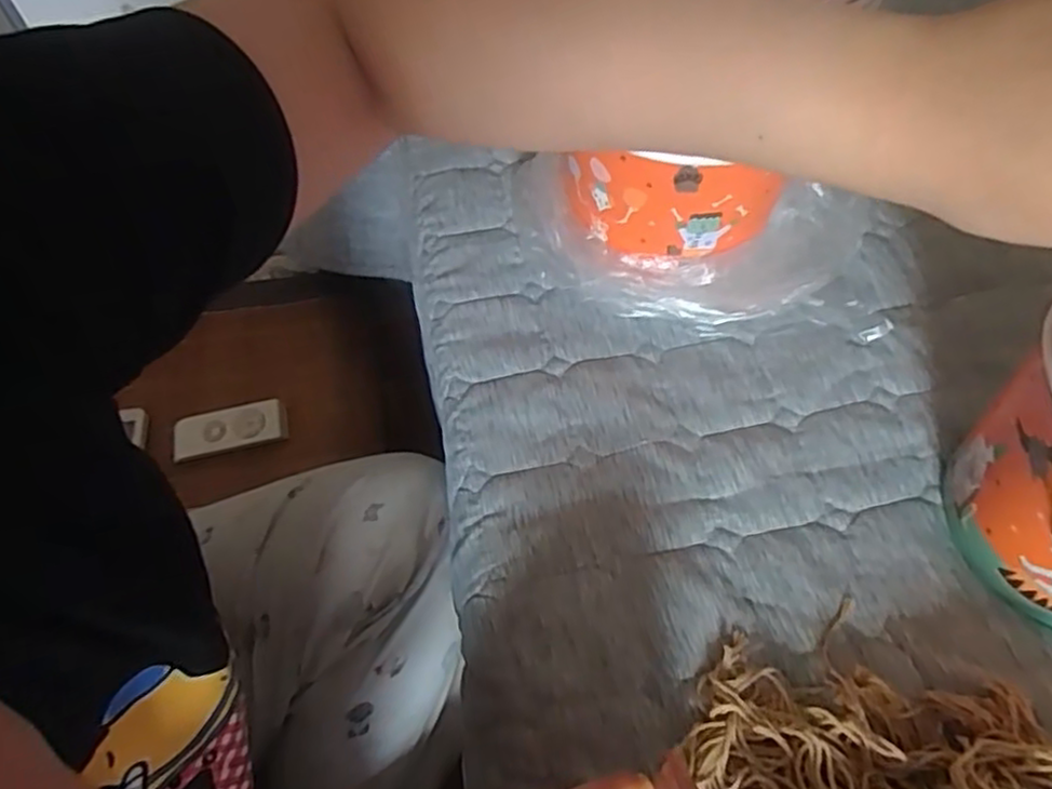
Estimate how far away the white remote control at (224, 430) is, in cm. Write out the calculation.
Opposite edges: (172, 442), (286, 416)
Physical size across the view ~ 13.3 cm
Size in the image = sqrt((286 - 172)**2 + (442 - 416)**2) = 117 px
Focal length ~ 720 px
Distance = focal length * physical size / size in the image = 720 * 13.3 / 117 = 81.8 cm
